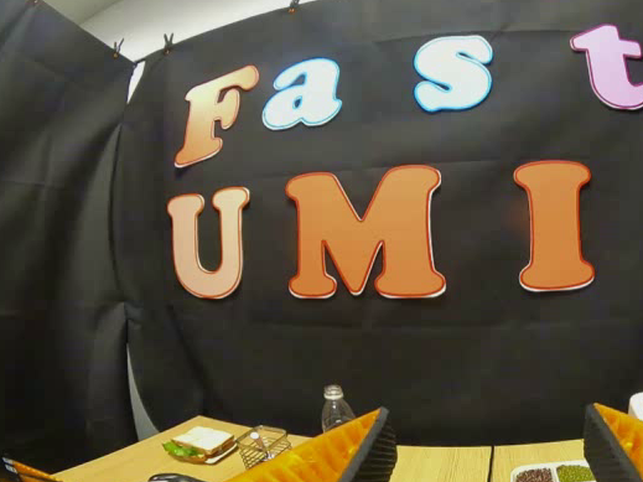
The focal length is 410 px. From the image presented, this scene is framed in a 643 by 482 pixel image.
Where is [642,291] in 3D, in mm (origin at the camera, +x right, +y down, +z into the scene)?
(639, 126, 616)

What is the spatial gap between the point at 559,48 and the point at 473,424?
1022 mm

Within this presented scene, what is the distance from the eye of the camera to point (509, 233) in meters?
0.750

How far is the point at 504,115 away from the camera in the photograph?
76.7 cm

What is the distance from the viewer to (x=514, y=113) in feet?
2.486

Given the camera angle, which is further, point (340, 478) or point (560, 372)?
point (560, 372)

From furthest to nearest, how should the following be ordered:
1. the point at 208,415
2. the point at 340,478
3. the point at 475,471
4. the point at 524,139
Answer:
1. the point at 208,415
2. the point at 524,139
3. the point at 475,471
4. the point at 340,478

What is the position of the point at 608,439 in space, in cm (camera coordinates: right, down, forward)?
(8.2, 7.4, 8.7)

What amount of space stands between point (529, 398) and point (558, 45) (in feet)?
3.092

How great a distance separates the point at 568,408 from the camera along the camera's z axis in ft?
2.194

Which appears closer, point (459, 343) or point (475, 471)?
point (475, 471)

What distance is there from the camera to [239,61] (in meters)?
1.074

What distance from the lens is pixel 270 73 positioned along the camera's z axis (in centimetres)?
103.5

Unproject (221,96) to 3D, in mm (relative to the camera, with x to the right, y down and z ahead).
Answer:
(-327, -453, 1074)

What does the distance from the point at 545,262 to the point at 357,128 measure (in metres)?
0.549

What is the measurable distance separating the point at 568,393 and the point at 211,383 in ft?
3.054

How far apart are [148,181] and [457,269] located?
2.953 ft

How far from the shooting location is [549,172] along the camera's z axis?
72.0 centimetres

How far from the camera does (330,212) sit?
0.919 meters

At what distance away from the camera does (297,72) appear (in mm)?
1004

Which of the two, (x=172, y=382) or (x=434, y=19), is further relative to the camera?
(x=172, y=382)

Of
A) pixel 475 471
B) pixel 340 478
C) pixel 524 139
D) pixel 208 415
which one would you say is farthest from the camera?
pixel 208 415

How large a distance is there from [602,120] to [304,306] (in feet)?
2.740
